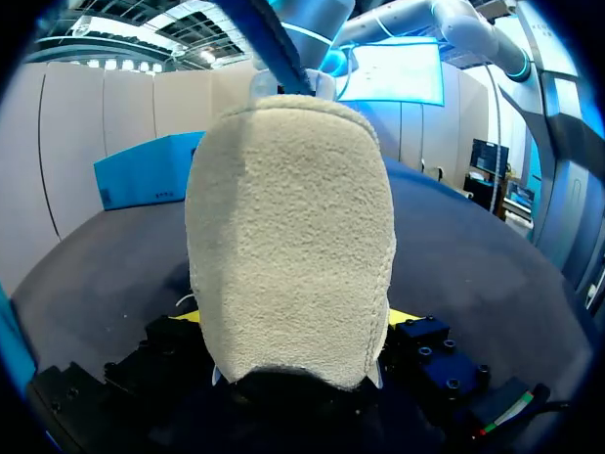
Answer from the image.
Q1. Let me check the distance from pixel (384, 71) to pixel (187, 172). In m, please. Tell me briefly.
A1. Roughly 1.839 m in a straight line.

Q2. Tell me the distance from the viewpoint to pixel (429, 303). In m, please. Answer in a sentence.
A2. It's 0.133 m away.

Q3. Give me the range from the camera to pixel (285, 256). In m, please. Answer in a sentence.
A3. I'd estimate 0.048 m.

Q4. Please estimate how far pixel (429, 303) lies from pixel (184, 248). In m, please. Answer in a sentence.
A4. That's roughly 0.258 m.

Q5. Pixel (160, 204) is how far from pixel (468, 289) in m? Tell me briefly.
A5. Around 0.532 m.

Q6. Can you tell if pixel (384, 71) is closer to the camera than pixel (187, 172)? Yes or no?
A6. No.

